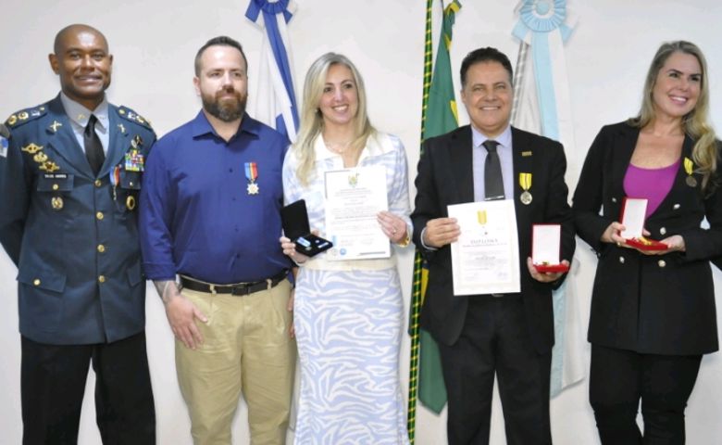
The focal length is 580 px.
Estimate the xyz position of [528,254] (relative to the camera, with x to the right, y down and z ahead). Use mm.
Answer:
(671, 128, 2340)

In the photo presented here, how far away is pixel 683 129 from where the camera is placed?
244 centimetres

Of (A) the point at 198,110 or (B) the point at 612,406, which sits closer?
(B) the point at 612,406

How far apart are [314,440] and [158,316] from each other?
1508 millimetres

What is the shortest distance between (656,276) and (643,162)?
0.48m

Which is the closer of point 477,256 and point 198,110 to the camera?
point 477,256

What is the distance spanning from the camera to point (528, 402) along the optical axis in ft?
7.71

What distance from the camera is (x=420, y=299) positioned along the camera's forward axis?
3.05 m

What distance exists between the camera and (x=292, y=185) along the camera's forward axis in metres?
2.56

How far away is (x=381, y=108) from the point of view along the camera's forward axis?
11.6 ft

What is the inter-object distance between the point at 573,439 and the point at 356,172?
2.35 metres

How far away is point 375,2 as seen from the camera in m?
3.51

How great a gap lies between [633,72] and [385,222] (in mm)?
1969

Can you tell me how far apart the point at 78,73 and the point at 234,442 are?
7.76 feet

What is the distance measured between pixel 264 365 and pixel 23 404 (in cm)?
101

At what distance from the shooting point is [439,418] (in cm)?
370

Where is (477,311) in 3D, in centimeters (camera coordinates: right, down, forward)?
(47, 36, 233)

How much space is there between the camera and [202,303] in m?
2.56

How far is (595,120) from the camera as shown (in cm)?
344

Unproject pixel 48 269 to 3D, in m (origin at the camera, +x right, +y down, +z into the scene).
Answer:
(-1.29, 0.19, 2.40)
